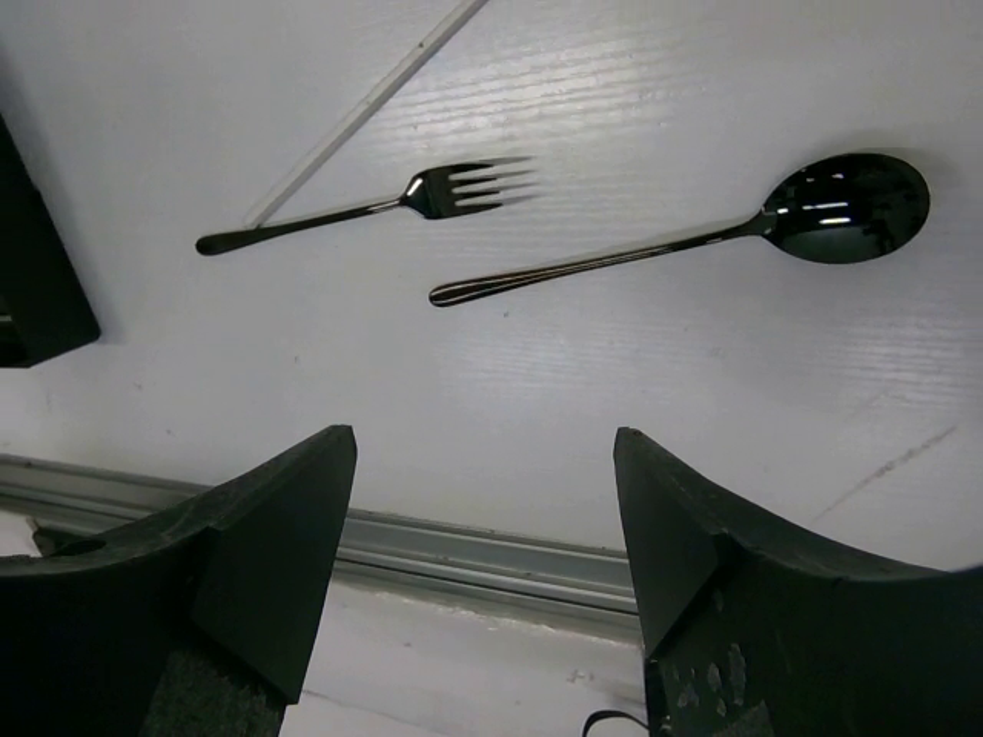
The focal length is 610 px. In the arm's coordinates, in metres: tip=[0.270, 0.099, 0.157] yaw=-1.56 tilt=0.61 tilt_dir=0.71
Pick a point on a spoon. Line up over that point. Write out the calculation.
Spoon: at (848, 208)
Spot straight below the gripper: (624, 288)
Offset right in the image ≈ 0.079 m
Offset up in the image ≈ 0.044 m
Image right, in the arm's axes = (cos(yaw), sin(yaw)) = (cos(-1.56), sin(-1.56)) = (0.011, -1.000)
Image up, in the arm's axes = (-sin(yaw), cos(yaw)) = (1.000, 0.011)
Move = offset right × image right + offset up × image up = 0.079 × (0.011, -1.000) + 0.044 × (1.000, 0.011) = (0.045, -0.079) m
Goal = tip + move = (0.270, 0.099) + (0.045, -0.079) = (0.315, 0.020) m
Distance to move = √(0.045² + (-0.079)²) = 0.091 m
Lined up already (within 0.02 m)? 0.091 ≥ 0.02, so no
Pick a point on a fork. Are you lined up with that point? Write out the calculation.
Fork: at (441, 192)
Spot straight below the gripper: (624, 288)
Offset right in the image ≈ -0.088 m
Offset up in the image ≈ 0.037 m
Image right, in the arm's axes = (cos(yaw), sin(yaw)) = (cos(-1.56), sin(-1.56)) = (0.011, -1.000)
Image up, in the arm's axes = (-sin(yaw), cos(yaw)) = (1.000, 0.011)
Move = offset right × image right + offset up × image up = -0.088 × (0.011, -1.000) + 0.037 × (1.000, 0.011) = (0.036, 0.088) m
Goal = tip + move = (0.270, 0.099) + (0.036, 0.088) = (0.306, 0.187) m
Distance to move = √(0.036² + 0.088²) = 0.095 m
Lined up (within 0.02 m)? 0.095 ≥ 0.02, so no
